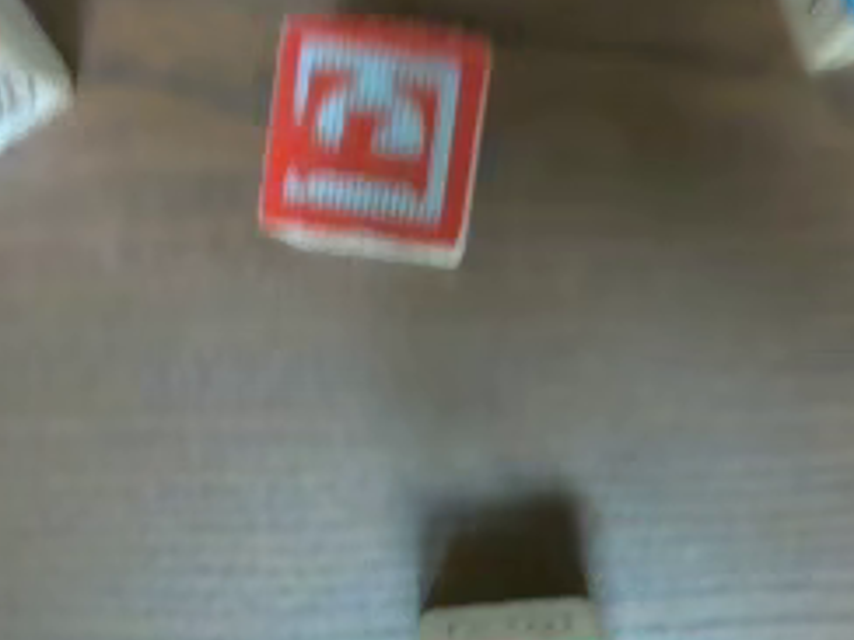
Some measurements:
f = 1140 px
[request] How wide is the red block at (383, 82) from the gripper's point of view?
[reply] The red block at (383, 82): about 2.9 centimetres.
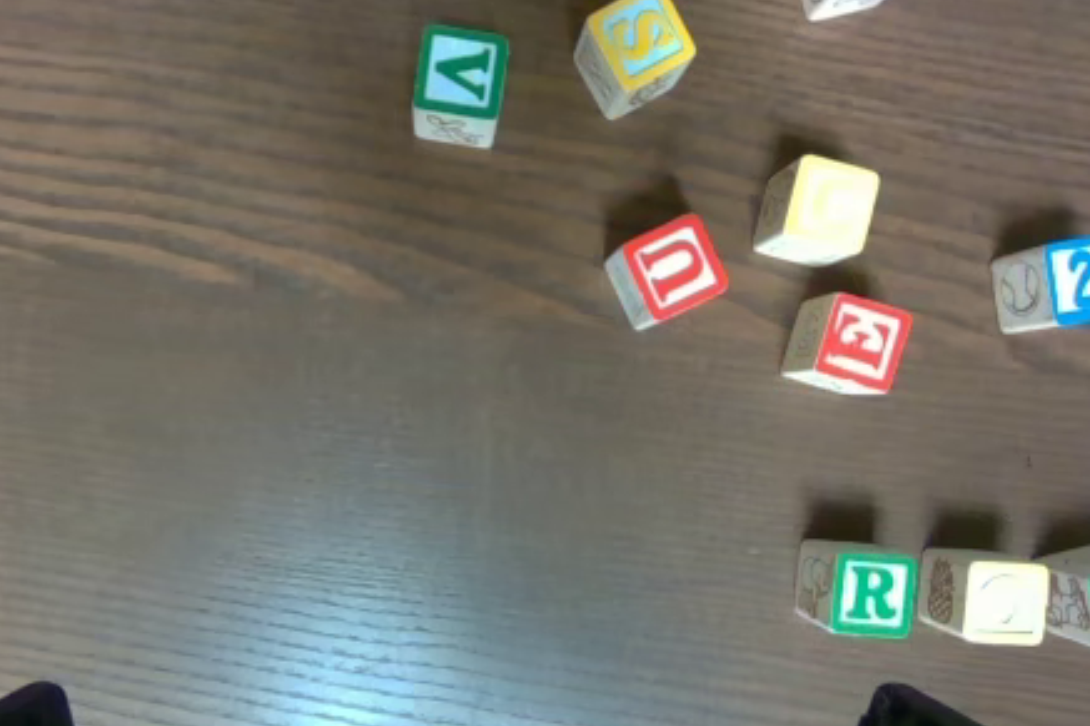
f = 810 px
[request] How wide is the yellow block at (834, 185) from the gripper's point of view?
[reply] The yellow block at (834, 185): about 2.8 centimetres.
